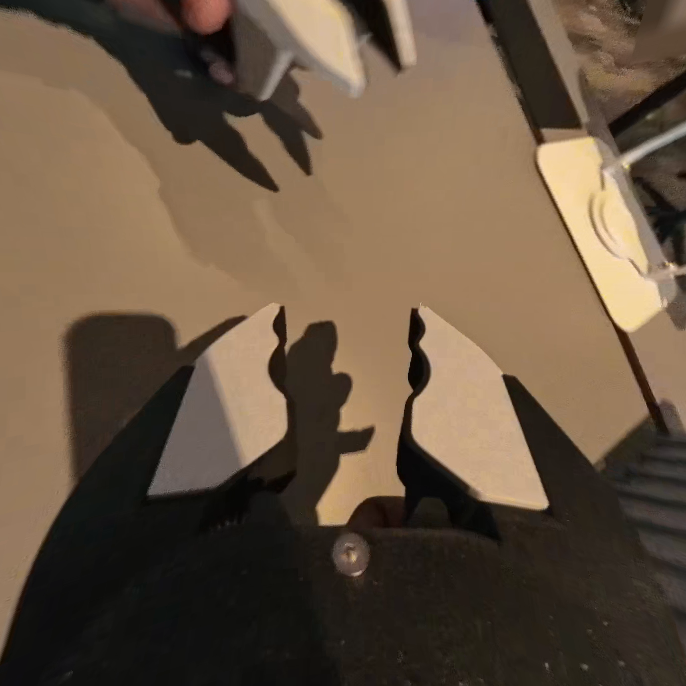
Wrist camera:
> Which one is farther, camera-wise: the matching screw at pixel (350, 553) or the spot at pixel (489, 285)?
the spot at pixel (489, 285)
> What is the direct line distance between the spot at pixel (245, 58) and the matching screw at pixel (350, 553)?
199 mm
> Which has the larger distance to the camera, the spot at pixel (245, 58) or the spot at pixel (218, 300)?
the spot at pixel (218, 300)
> How far away does the spot at pixel (534, 66) sit from the point where this was shot?
382 mm
> What is the depth value of the spot at pixel (41, 209)?
169 mm
> the depth at the spot at pixel (123, 261)?
178 mm
> Distance between the spot at pixel (534, 66) and the spot at pixel (41, 209) please
530 mm
> depth from camera for the spot at pixel (89, 183)
179 mm
